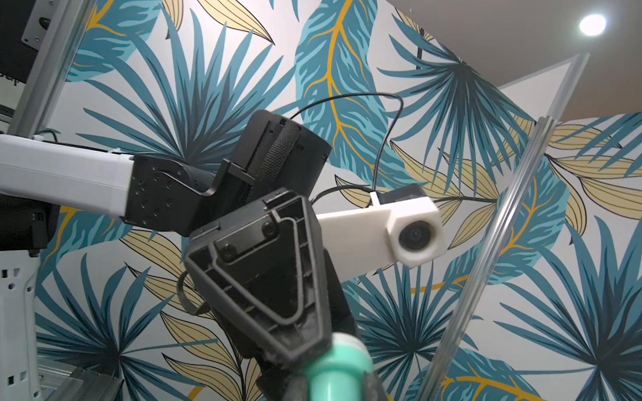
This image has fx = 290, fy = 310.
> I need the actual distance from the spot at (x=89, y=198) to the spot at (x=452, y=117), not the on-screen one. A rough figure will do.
71 centimetres.
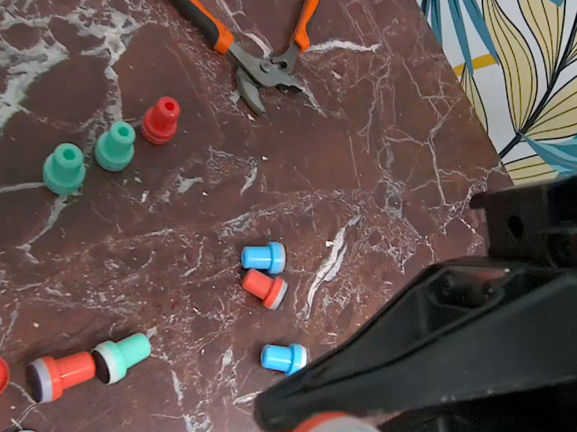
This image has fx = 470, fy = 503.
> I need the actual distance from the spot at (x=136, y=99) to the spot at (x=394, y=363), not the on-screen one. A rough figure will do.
36 centimetres.
